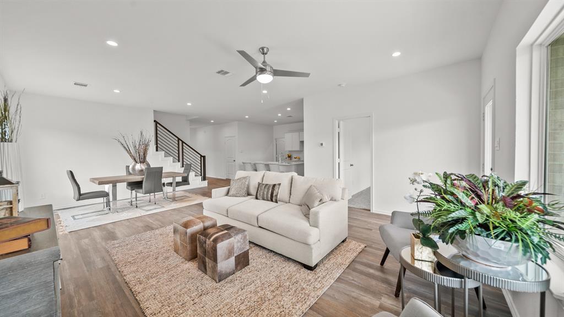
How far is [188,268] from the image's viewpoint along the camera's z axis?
2.28 metres

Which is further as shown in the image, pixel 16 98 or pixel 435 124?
pixel 16 98

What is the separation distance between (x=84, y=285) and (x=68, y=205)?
450 centimetres

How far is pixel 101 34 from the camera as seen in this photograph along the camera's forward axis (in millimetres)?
2414

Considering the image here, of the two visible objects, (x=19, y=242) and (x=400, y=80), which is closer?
(x=19, y=242)

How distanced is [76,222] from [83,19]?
3657mm

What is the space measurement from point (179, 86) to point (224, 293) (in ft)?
12.9

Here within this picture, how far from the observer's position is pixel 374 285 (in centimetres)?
199

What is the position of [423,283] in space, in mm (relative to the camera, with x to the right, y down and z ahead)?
(1340, 1183, 2008)

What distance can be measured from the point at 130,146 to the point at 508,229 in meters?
7.51

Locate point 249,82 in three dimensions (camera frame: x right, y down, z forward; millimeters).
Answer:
(-465, -1100, 3053)

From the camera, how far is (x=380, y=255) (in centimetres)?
254

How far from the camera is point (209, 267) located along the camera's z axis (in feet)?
6.88

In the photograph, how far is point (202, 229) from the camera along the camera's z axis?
2.55 metres

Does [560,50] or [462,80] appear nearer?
[560,50]

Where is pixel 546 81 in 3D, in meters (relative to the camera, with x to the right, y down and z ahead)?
(1.95, -0.57, 1.56)

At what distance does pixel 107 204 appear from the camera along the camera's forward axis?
4758mm

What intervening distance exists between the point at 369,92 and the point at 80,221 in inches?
241

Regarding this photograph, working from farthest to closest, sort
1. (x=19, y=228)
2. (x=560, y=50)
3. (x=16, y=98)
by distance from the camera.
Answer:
(x=16, y=98)
(x=560, y=50)
(x=19, y=228)

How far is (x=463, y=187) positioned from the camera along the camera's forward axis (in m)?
1.15

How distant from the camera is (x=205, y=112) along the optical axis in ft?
23.5

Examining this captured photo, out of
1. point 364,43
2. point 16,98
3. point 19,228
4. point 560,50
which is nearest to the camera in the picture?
point 19,228

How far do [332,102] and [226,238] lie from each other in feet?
12.5
